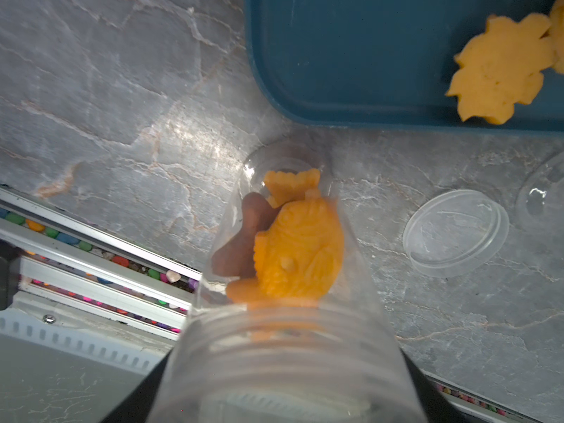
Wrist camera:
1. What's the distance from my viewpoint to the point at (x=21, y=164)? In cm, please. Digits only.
15.1
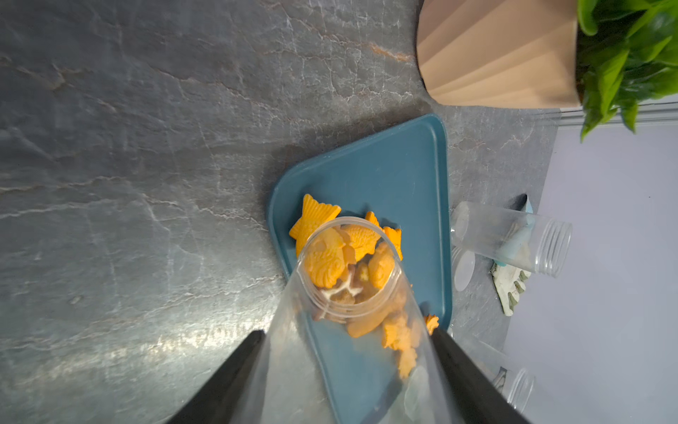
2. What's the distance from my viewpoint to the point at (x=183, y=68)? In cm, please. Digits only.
12.4
